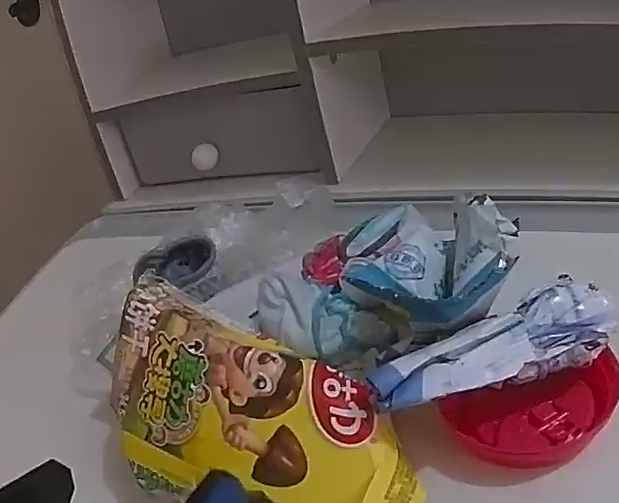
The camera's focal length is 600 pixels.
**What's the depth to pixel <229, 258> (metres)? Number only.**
0.362

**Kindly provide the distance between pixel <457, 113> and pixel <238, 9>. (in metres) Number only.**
0.252

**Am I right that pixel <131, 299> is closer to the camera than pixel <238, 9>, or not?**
yes

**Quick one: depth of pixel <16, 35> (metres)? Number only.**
0.766

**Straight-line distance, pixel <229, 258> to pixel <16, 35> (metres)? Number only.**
0.656

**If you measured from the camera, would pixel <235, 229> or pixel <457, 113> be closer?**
pixel <235, 229>

